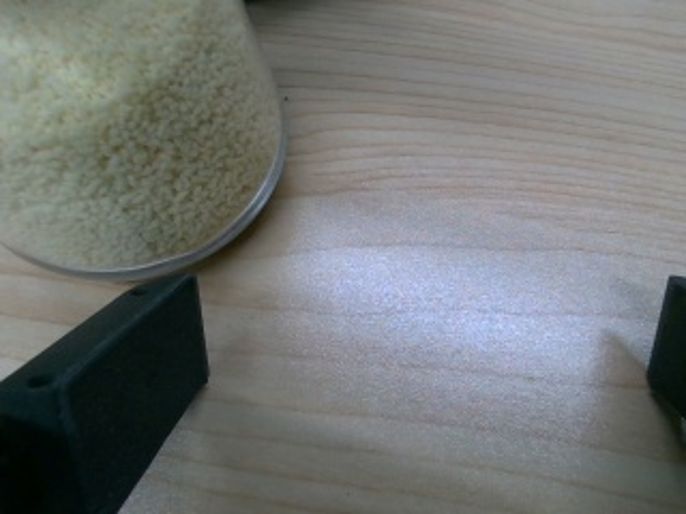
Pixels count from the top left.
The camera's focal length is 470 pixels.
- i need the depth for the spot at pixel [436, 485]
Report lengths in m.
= 0.065
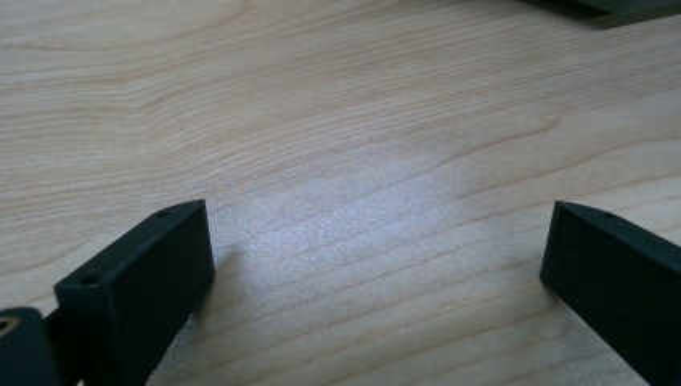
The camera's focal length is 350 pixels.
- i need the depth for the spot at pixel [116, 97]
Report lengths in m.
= 0.167
